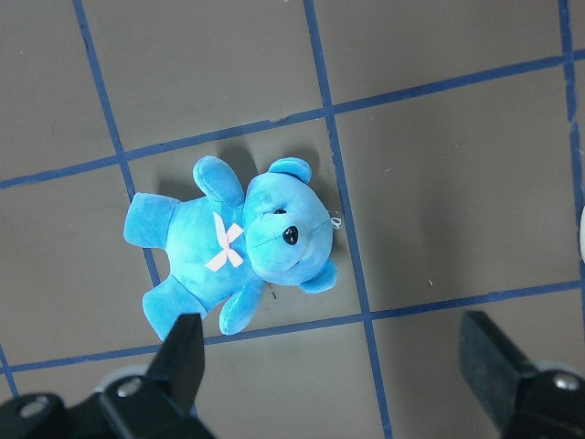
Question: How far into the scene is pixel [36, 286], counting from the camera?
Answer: Approx. 50.7 cm.

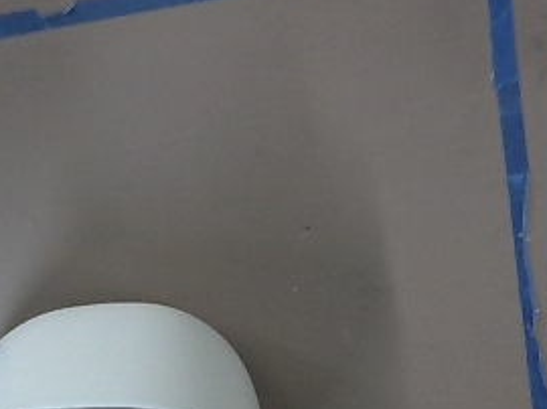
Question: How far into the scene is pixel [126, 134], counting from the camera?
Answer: Approx. 39.1 cm.

